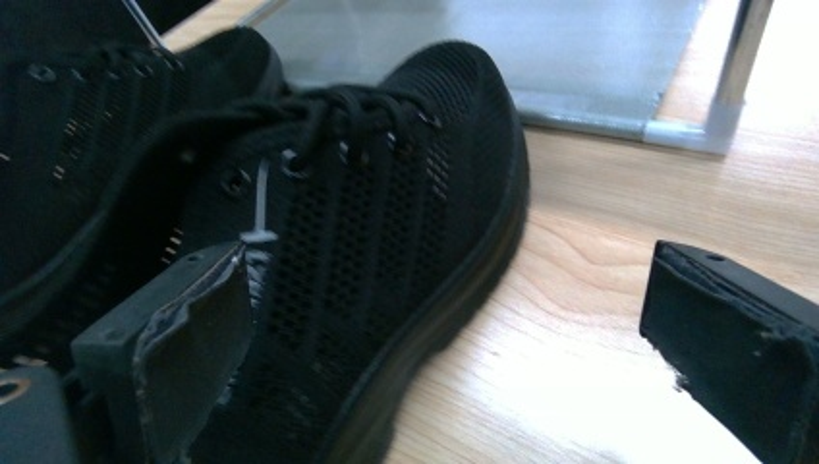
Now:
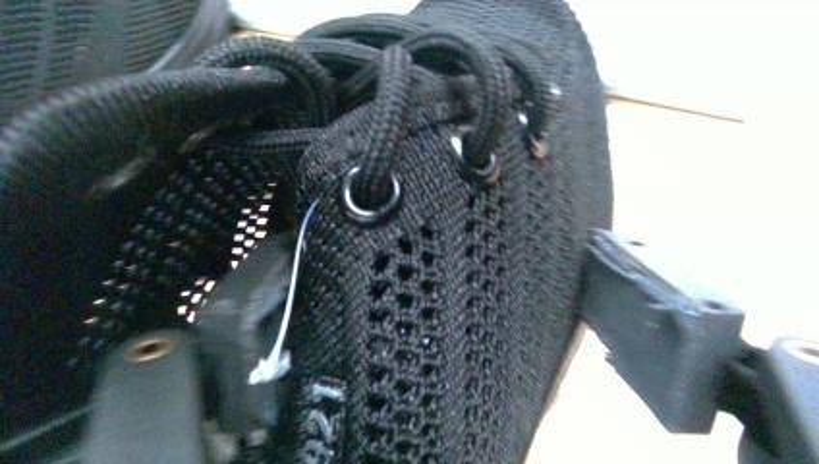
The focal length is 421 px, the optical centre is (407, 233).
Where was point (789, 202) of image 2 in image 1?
[662, 196]
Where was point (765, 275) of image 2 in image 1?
[632, 247]
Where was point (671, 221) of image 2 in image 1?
[572, 212]
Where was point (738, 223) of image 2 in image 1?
[621, 212]
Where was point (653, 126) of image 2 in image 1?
[574, 146]
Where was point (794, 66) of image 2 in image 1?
[690, 97]
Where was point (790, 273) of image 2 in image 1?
[651, 246]
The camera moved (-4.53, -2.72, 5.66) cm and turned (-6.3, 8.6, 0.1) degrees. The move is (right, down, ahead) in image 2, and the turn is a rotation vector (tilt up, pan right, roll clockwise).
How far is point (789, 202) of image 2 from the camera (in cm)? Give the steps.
In image 1: (662, 196)
Lens distortion: small
With the camera's turn undone = (662, 196) rotated by (6.3, -8.6, -0.1) degrees = (585, 153)
Parallax in x = 585 - 789 = -204 px
Pixels from centre = 585 - 407 = 178 px
Depth = (focal length * move right - pixels from centre * move ahead) / parallax = (421 * (-4.53) - 178 * 5.66) / (-204) = (-1907.13 - 1007.48) / (-204) = -2914.61 / (-204) = 14.3 cm
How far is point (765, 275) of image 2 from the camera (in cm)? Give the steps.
In image 1: (632, 247)
Lens distortion: small
With the camera's turn undone = (632, 247) rotated by (6.3, -8.6, -0.1) degrees = (557, 201)
Parallax in x = 557 - 765 = -208 px
Pixels from centre = 557 - 407 = 150 px
Depth = (focal length * move right - pixels from centre * move ahead) / parallax = (421 * (-4.53) - 150 * 5.66) / (-208) = (-1907.13 - 849) / (-208) = -2756.13 / (-208) = 13.3 cm
